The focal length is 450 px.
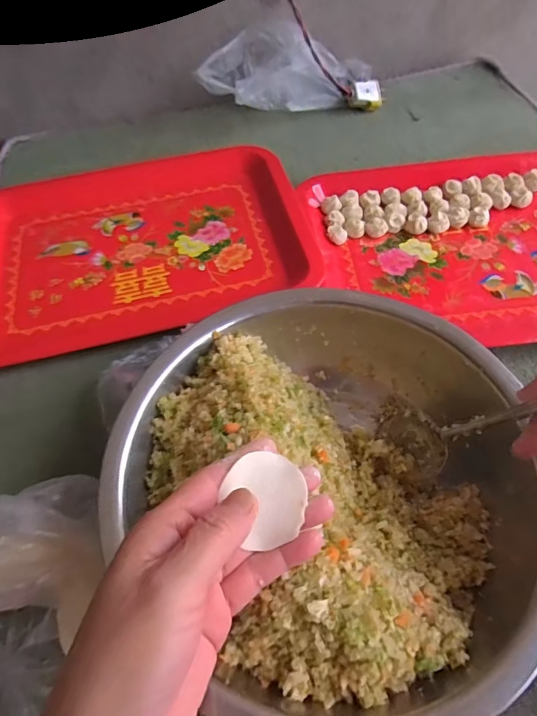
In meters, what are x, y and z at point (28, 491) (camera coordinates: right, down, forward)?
(-0.167, 0.093, 0.311)

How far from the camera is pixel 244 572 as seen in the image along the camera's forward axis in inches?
8.57

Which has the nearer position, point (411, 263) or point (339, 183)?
point (411, 263)

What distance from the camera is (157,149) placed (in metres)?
0.629

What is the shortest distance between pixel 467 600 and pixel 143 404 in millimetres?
243

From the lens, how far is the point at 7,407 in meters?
0.387

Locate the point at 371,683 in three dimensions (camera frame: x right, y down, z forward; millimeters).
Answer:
(53, 167, 229)

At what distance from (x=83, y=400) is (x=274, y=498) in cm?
22.9

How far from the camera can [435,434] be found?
32.0 centimetres

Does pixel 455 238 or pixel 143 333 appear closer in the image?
pixel 143 333

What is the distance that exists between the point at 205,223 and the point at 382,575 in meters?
0.413

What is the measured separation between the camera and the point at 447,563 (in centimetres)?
28.4

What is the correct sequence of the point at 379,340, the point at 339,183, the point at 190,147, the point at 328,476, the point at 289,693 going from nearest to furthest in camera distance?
1. the point at 289,693
2. the point at 328,476
3. the point at 379,340
4. the point at 339,183
5. the point at 190,147

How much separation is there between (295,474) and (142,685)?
0.116m

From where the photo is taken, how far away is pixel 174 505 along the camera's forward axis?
0.207 m

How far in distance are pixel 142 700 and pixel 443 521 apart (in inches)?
8.84

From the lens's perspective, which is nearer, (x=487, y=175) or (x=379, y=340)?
(x=379, y=340)

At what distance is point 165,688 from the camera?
15.6 centimetres

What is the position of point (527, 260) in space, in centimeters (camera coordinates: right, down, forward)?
(27.4, -10.3, 47.1)

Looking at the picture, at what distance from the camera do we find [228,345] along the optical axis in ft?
1.124

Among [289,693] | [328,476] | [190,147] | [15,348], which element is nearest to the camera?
[289,693]

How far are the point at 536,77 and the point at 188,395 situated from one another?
2.890 feet

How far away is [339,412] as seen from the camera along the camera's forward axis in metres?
0.383
